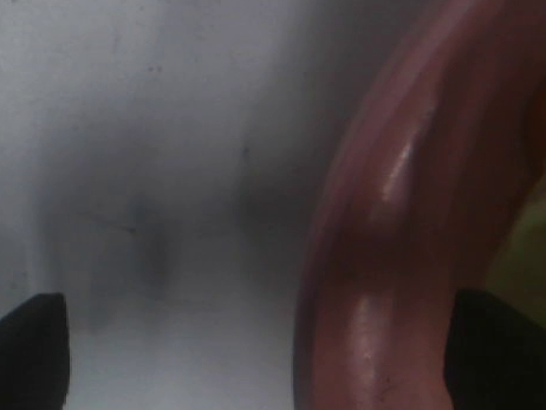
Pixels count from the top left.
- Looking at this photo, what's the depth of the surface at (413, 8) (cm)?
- 11.6 centimetres
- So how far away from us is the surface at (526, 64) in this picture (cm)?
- 11.4 centimetres
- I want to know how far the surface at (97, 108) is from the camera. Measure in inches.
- 4.5 inches
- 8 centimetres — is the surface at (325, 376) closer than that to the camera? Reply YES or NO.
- NO
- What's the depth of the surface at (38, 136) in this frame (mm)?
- 116 millimetres
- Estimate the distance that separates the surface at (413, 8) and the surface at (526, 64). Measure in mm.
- 24 millimetres
